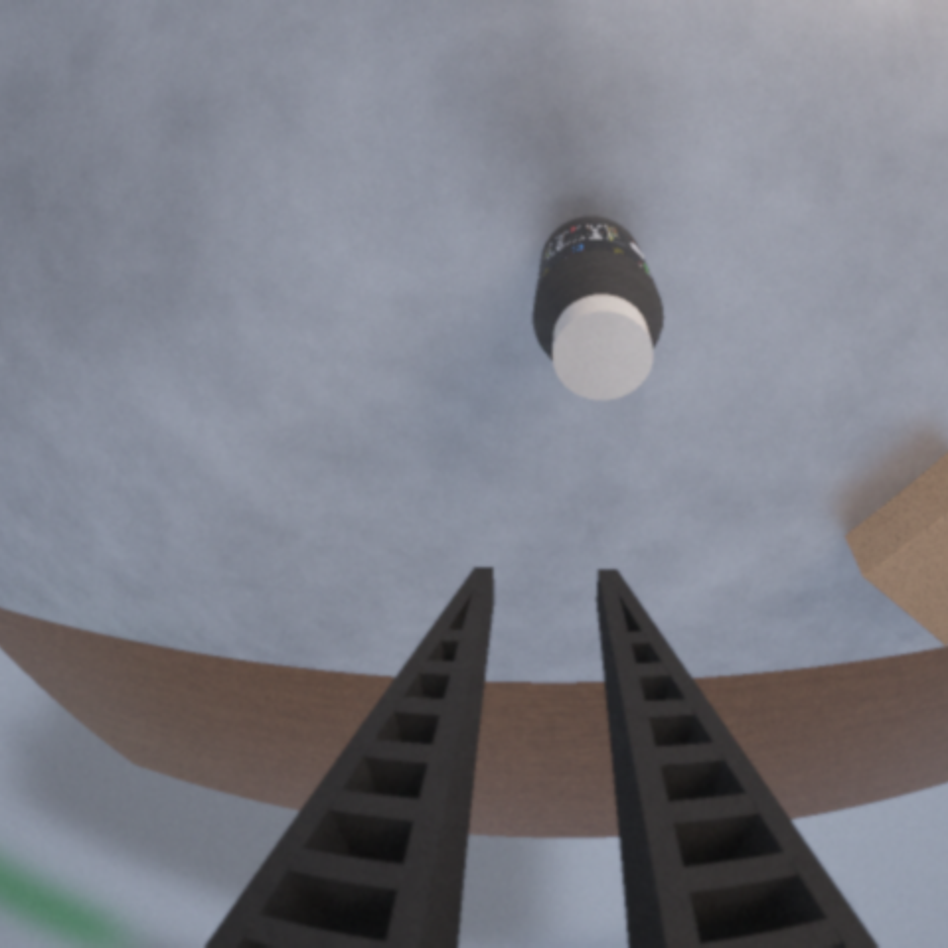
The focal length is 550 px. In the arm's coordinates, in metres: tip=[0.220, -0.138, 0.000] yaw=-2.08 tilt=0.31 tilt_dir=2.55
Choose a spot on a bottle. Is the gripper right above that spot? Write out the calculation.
Bottle: pixel (597, 309)
Spot straight below the gripper: (555, 350)
Gap right in the picture ~ 0.012 m
Gap up in the picture ~ 0.020 m
Picture right, in the arm's axes = (cos(yaw), sin(yaw)) = (cos(-2.08), sin(-2.08)) = (-0.487, -0.873)
Picture up, in the arm's axes = (-sin(yaw), cos(yaw)) = (0.873, -0.487)
Move = gap right * picture right + gap up * picture up = 0.012 * (-0.487, -0.873) + 0.020 * (0.873, -0.487) = (0.012, -0.020) m
New position = tip + move = (0.220, -0.138) + (0.012, -0.020) = (0.232, -0.158) m
Distance to move = sqrt(0.012**2 + (-0.020)**2) = 0.023 m
Lined up (within 0.02 m)? 0.023 >= 0.02, so no
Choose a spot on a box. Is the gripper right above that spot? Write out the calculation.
Box: pixel (941, 552)
Spot straight below the gripper: (555, 350)
Gap right in the picture ~ 0.253 m
Gap up in the picture ~ -0.142 m
Picture right, in the arm's axes = (cos(yaw), sin(yaw)) = (cos(-2.08), sin(-2.08)) = (-0.487, -0.873)
Picture up, in the arm's axes = (-sin(yaw), cos(yaw)) = (0.873, -0.487)
Move = gap right * picture right + gap up * picture up = 0.253 * (-0.487, -0.873) + (-0.142) * (0.873, -0.487) = (-0.247, -0.152) m
New position = tip + move = (0.220, -0.138) + (-0.247, -0.152) = (-0.027, -0.290) m
Distance to move = sqrt((-0.247)**2 + (-0.152)**2) = 0.290 m
Lined up (within 0.02 m)? 0.290 >= 0.02, so no
